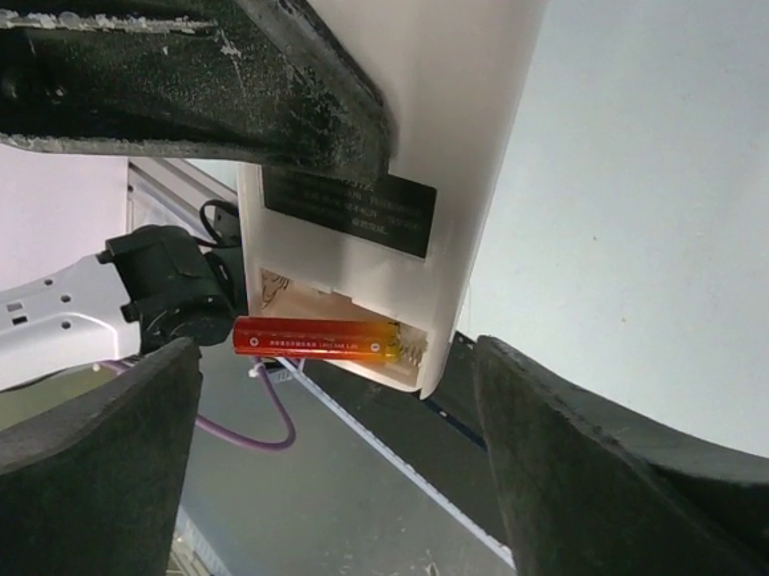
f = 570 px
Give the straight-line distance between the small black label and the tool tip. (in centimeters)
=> The distance separating the small black label from the fingertips is 5.2 centimeters.
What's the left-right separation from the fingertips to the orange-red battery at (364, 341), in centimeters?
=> The left-right offset of the orange-red battery with respect to the end effector is 0.7 centimeters to the right.
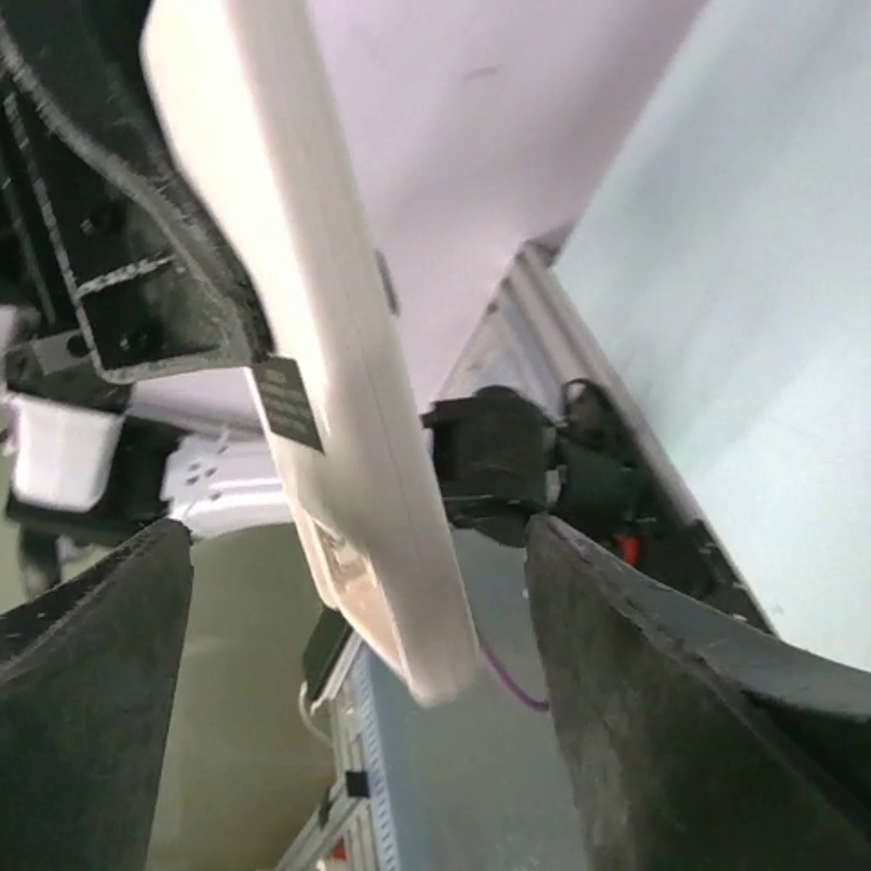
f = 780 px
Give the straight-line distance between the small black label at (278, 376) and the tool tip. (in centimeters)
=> The distance separating the small black label at (278, 376) from the fingertips is 3.3 centimeters.
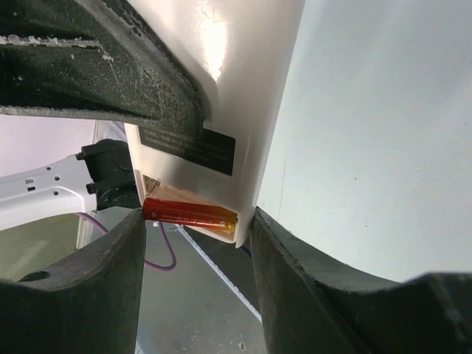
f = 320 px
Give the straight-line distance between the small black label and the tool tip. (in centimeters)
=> The distance separating the small black label from the fingertips is 5.4 centimeters.
